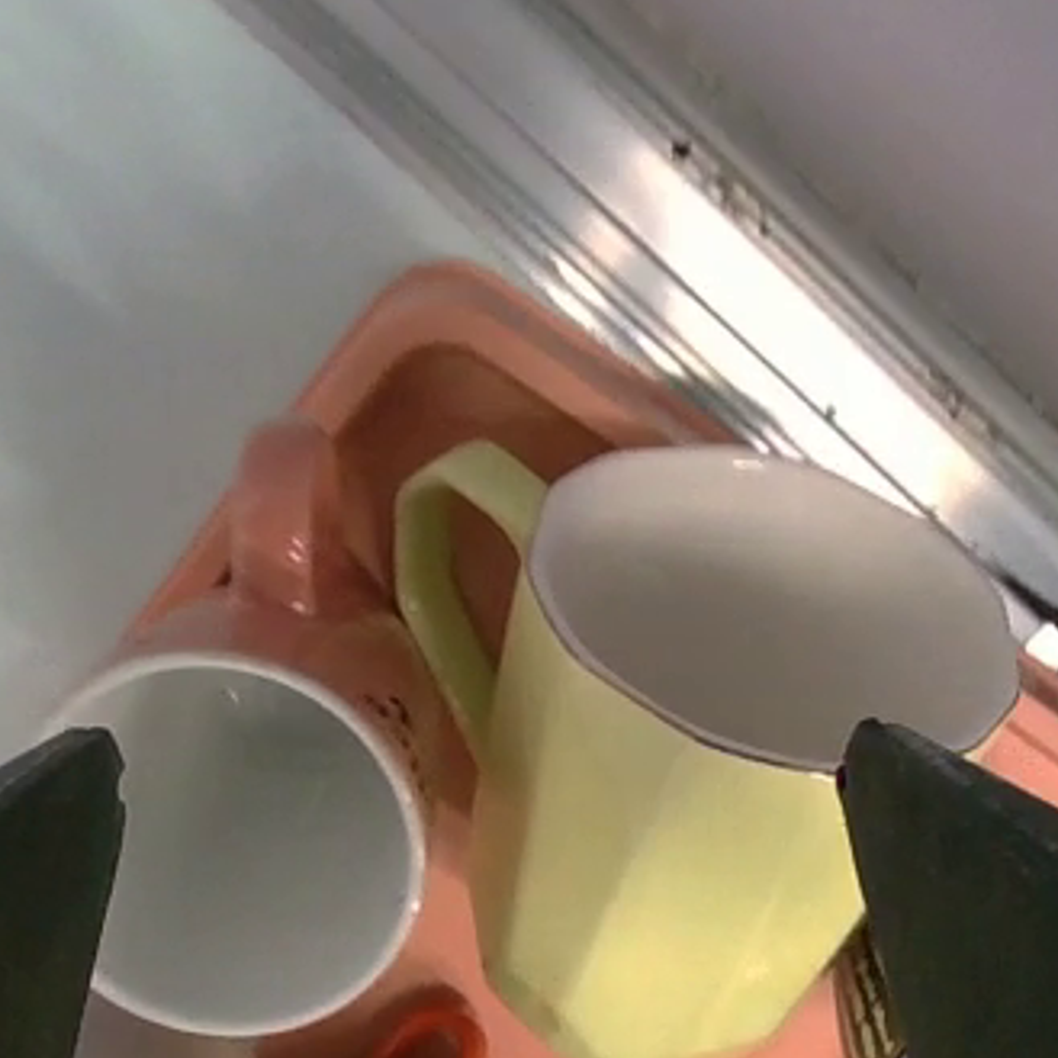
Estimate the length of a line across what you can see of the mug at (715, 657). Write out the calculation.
Physical span ≈ 10.2 cm
Edge pixels: (666, 447), (797, 1001)
Span in the image = √((797 − 666)² + (1001 − 447)²) = 569 px
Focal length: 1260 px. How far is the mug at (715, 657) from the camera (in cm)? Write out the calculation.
Depth = focal length × physical span ÷ span in the image = 1260 × 10.2 ÷ 569 = 22.6 cm
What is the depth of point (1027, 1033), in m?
0.10
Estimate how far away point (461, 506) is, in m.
0.27
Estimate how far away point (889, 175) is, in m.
0.28
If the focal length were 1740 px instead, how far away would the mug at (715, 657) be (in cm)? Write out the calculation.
Depth = focal length × physical span ÷ span in the image = 1740 × 10.2 ÷ 569 = 31.2 cm
